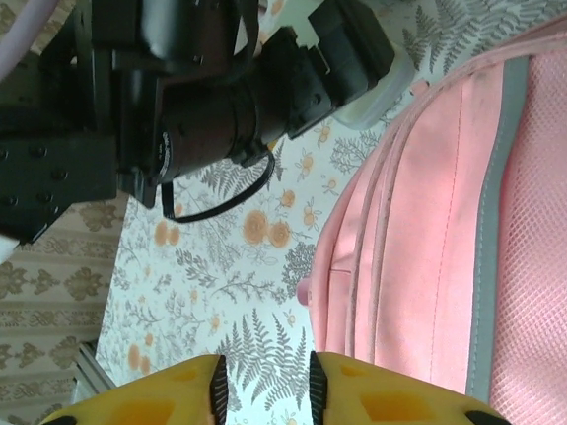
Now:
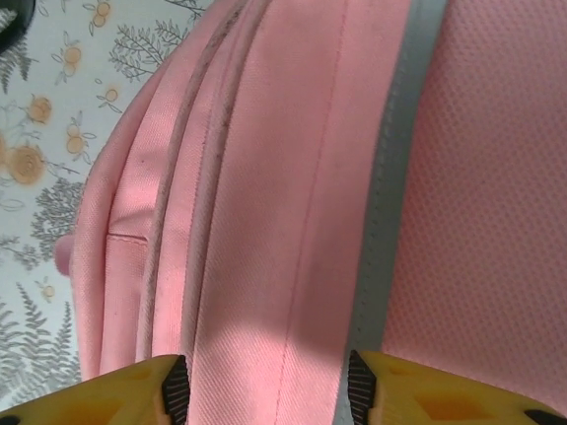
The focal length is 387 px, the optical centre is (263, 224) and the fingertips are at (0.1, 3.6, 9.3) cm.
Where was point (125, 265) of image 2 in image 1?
[339, 288]
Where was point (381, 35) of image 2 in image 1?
[482, 135]
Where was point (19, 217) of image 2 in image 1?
[274, 269]
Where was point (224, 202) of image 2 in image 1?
[391, 245]
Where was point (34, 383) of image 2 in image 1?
[281, 384]
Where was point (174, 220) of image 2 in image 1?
[365, 257]
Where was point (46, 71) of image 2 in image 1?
[292, 174]
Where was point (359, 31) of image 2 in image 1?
[469, 135]
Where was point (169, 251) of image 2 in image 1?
[362, 276]
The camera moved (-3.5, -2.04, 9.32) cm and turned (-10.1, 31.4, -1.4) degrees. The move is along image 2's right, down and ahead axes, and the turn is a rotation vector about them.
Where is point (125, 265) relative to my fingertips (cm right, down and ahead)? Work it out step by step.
In image 1: (339, 288)
Lens distortion: small
Without the rotation = (339, 288) rotated by (10.1, -31.4, 1.4) degrees = (119, 218)
Disparity in y = 218 - 265 = -47 px
Pixels from centre = 218 - 224 = -6 px
Depth = (focal length · move down - pixels from centre · move ahead) / disparity = (387 · (-2.04) - (-6) · 9.32) / (-47) = (-789.48 - (-55.92)) / (-47) = -733.56 / (-47) = 15.6 cm
Right of the camera = (x - centre x) · depth / focal length = (125 - 263) · 15.6 / 387 = -5.6 cm
Down from the camera = (y - centre y) · depth / focal length = (265 - 224) · 15.6 / 387 = 1.7 cm
Offset = (right, down, depth) - fingertips = (-5.6, 1.7, 15.6) - (0.1, 3.6, 9.3) = (-5.7, -1.9, 6.3) cm
Between the fingers? no
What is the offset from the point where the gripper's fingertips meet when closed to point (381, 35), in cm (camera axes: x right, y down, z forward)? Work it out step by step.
In image 1: (482, 135)
Lens distortion: small
Without the rotation = (482, 135) rotated by (10.1, -31.4, 1.4) degrees = (257, 78)
Disparity in x = 257 - 381 = -124 px
Pixels from centre = 257 - 263 = -6 px
Depth = (focal length · move right - pixels from centre · move ahead) / disparity = (387 · (-3.5) - (-6) · 9.32) / (-124) = (-1354.5 - (-55.92)) / (-124) = -1298.58 / (-124) = 10.5 cm
Right of the camera = (x - centre x) · depth / focal length = (381 - 263) · 10.5 / 387 = 3.2 cm
Down from the camera = (y - centre y) · depth / focal length = (35 - 224) · 10.5 / 387 = -5.1 cm
Offset = (right, down, depth) - fingertips = (3.2, -5.1, 10.5) - (0.1, 3.6, 9.3) = (3.1, -8.7, 1.2) cm
Between the fingers? no
